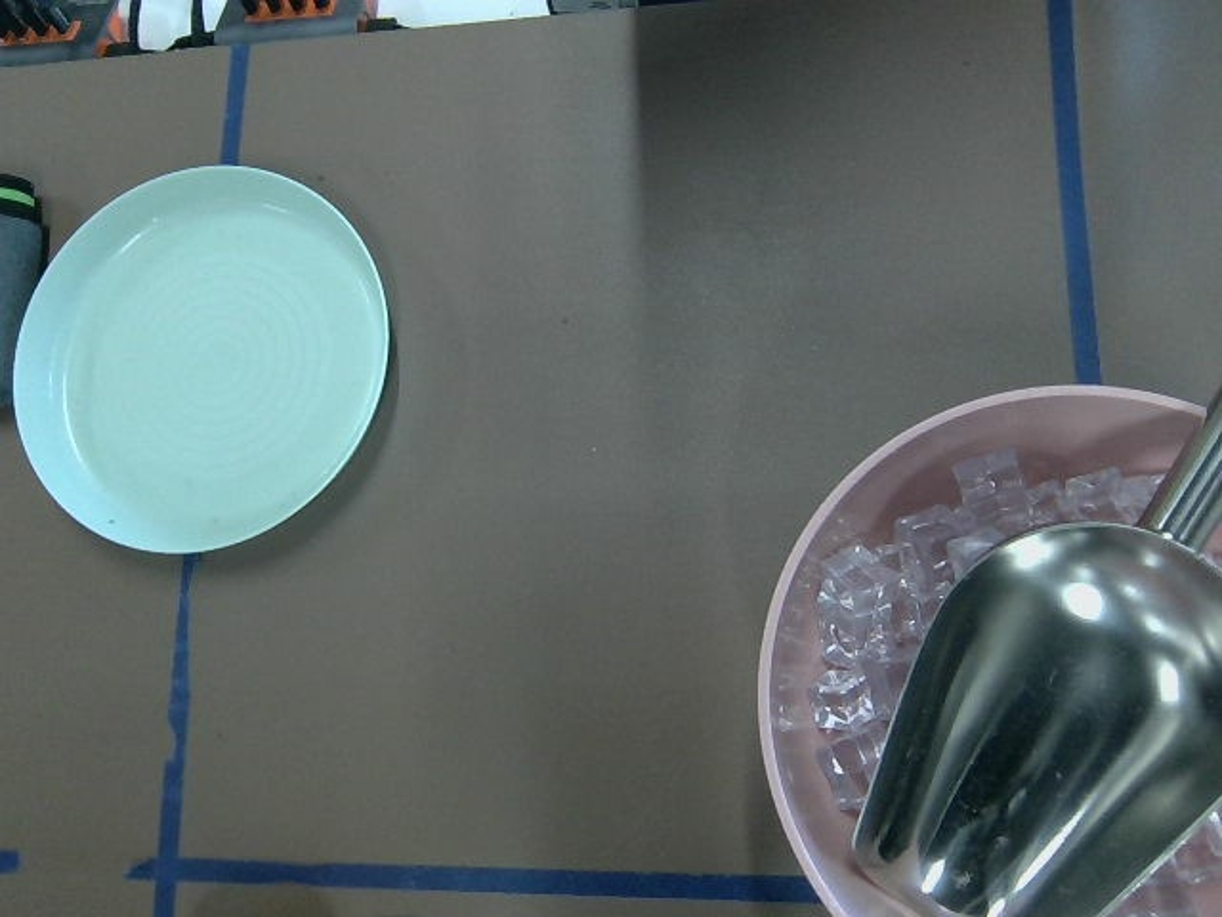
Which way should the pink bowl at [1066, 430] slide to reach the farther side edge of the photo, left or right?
left
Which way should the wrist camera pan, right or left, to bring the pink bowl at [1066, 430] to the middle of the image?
right
